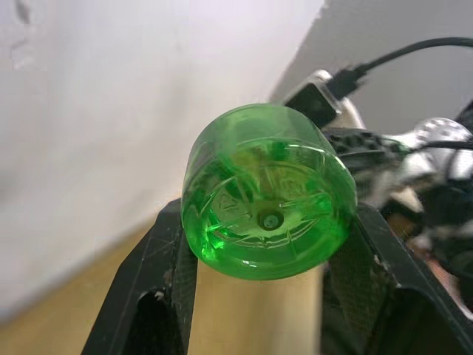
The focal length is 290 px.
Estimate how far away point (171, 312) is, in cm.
6.1
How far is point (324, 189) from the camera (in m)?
0.070
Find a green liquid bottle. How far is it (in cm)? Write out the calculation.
Position in the image: (270, 195)
Edges: (184, 184), (355, 202)
Size in pixels = √((355 − 184)² + (202 − 184)²) = 172 px
Actual size ≈ 4.3 cm
Distance = focal length × actual size ÷ size in pixels = 290 × 4.3 ÷ 172 = 7.2 cm
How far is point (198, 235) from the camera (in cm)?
7.4
